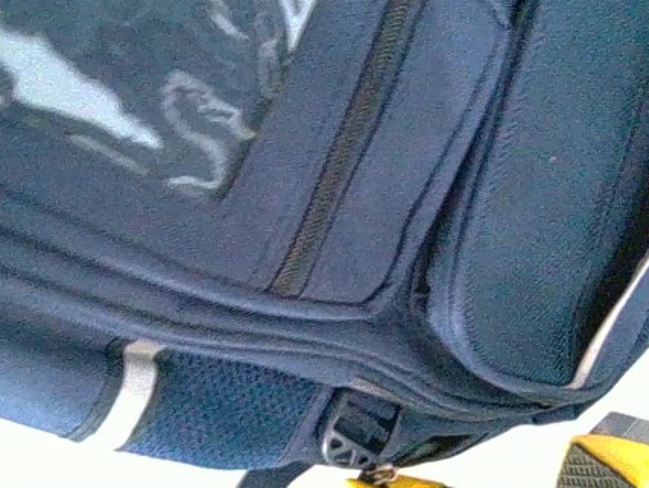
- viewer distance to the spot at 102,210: 141 millimeters
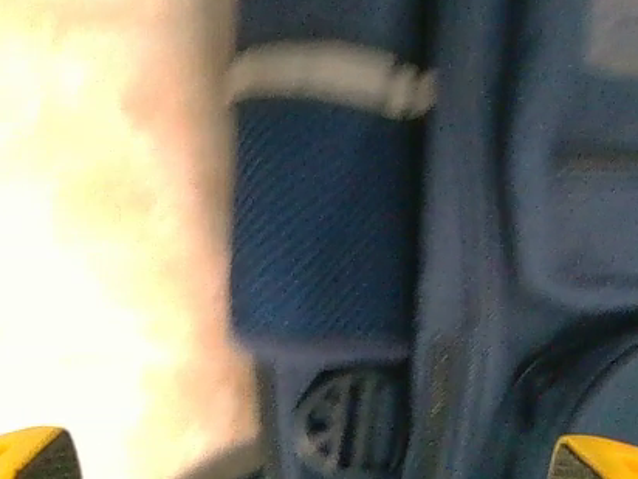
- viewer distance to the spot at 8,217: 172 millimeters
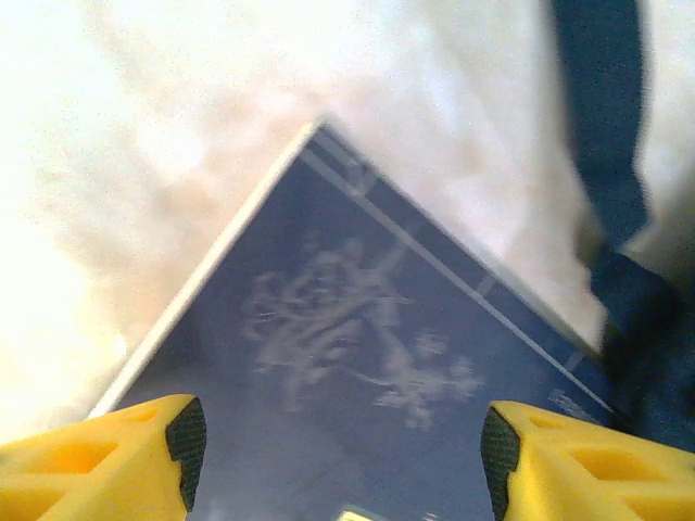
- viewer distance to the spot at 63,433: 72 millimeters
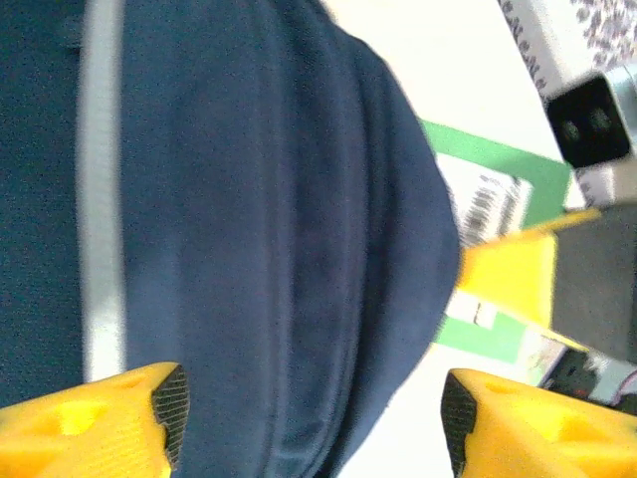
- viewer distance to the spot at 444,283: 151 millimeters
